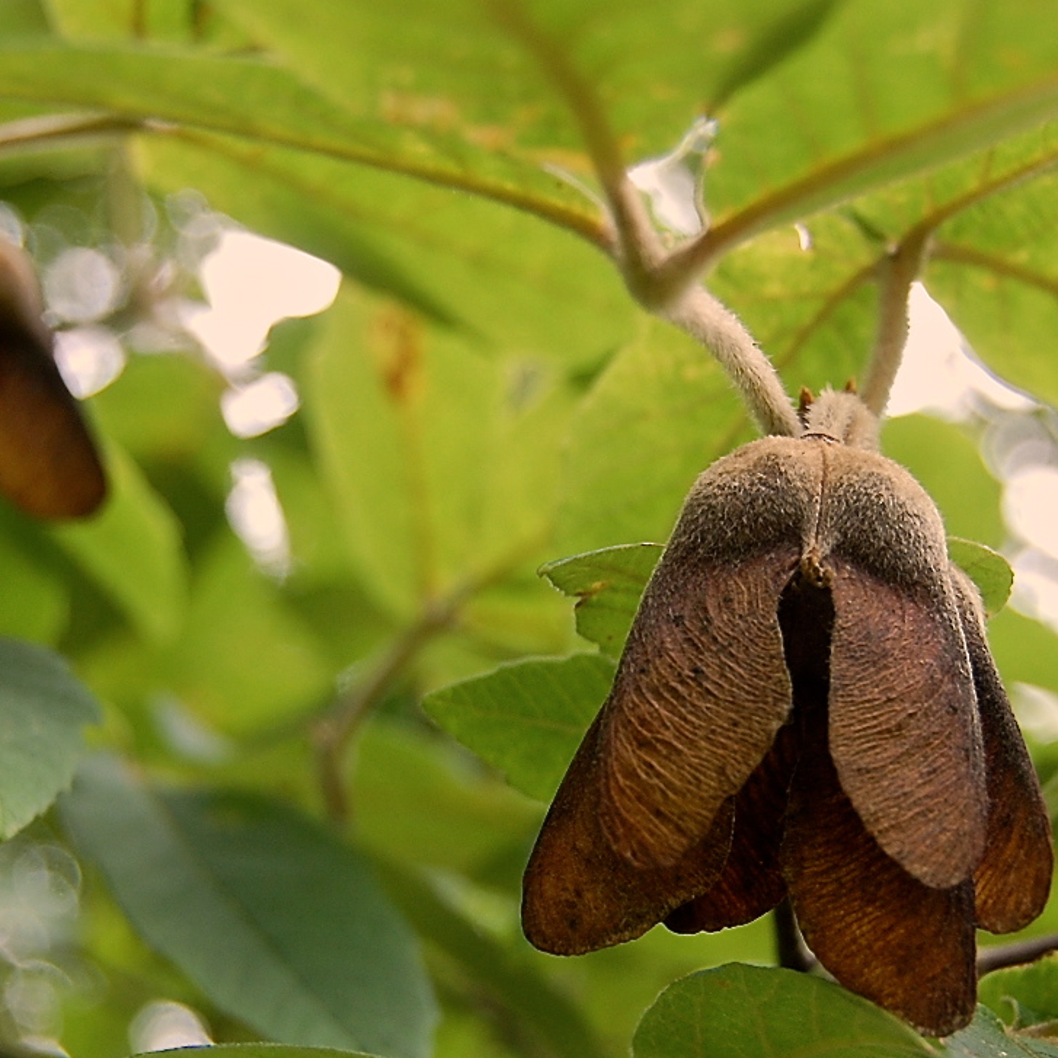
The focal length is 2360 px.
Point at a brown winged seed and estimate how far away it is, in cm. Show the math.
Position in the image: (806, 735)
Edge pixels: (811, 406), (846, 984)
Size in pixels = sqrt((846 - 811)**2 + (984 - 406)**2) = 579 px
Real size ~ 4.1 cm
Depth = focal length * real size / size in pixels = 2360 * 4.1 / 579 = 16.7 cm
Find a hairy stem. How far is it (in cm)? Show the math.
Position in the image: (894, 317)
Edge pixels: (872, 411), (916, 227)
Size in pixels = sqrt((916 - 872)**2 + (411 - 227)**2) = 189 px
Real size ~ 1.7 cm
Depth = focal length * real size / size in pixels = 2360 * 1.7 / 189 = 21.2 cm
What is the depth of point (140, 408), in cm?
37.5
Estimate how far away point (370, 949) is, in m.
0.259
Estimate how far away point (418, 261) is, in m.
0.270
